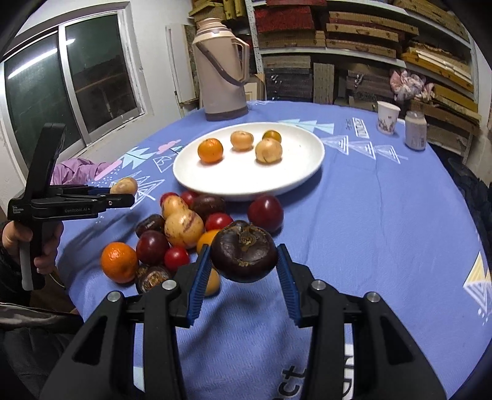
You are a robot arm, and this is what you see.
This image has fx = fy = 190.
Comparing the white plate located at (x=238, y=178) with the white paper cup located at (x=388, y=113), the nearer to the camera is the white plate.
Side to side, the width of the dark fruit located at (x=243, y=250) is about 39 millimeters.
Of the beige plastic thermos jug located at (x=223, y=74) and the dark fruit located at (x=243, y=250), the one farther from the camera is the beige plastic thermos jug.
